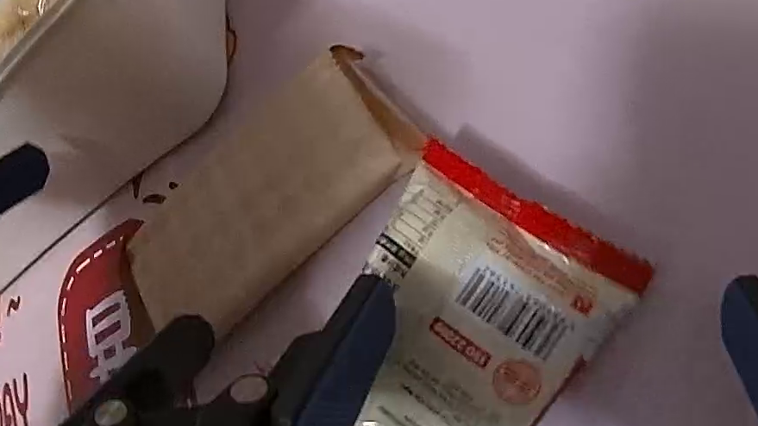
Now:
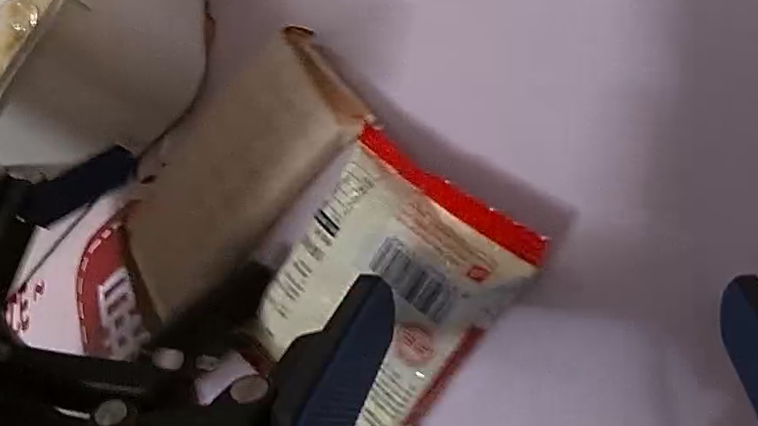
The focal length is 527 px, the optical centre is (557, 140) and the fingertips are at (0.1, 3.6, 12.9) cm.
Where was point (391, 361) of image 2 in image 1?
[483, 401]
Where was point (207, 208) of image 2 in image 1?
[233, 231]
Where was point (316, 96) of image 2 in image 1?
[369, 120]
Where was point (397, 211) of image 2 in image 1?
[487, 238]
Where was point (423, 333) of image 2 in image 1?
[530, 370]
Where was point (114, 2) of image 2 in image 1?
out of view
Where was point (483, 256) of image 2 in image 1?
[584, 286]
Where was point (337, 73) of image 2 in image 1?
[389, 98]
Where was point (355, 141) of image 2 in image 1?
[418, 165]
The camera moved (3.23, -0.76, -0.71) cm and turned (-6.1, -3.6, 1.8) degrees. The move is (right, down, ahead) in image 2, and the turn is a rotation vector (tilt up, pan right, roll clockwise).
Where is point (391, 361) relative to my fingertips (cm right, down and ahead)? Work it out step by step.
Match in image 1: (483, 401)
Lens distortion: too large to triangulate
Estimated depth ≈ 12.0 cm
Right of the camera ≈ -4.2 cm
Down from the camera ≈ 5.6 cm
From the fingertips = (right, down, depth) - fingertips = (-4.2, 5.6, 12.0) - (0.1, 3.6, 12.9) = (-4.3, 2.0, -0.9) cm
Would the fingertips close on that exact spot? maybe
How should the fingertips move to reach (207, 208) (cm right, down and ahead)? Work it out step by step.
Match in image 1: (233, 231)
Lens distortion: too large to triangulate
Estimated depth ≈ 15.2 cm
Right of the camera ≈ -12.1 cm
Down from the camera ≈ 2.3 cm
From the fingertips = (right, down, depth) - fingertips = (-12.1, 2.3, 15.2) - (0.1, 3.6, 12.9) = (-12.2, -1.3, 2.3) cm
Would the fingertips close on that exact spot? no
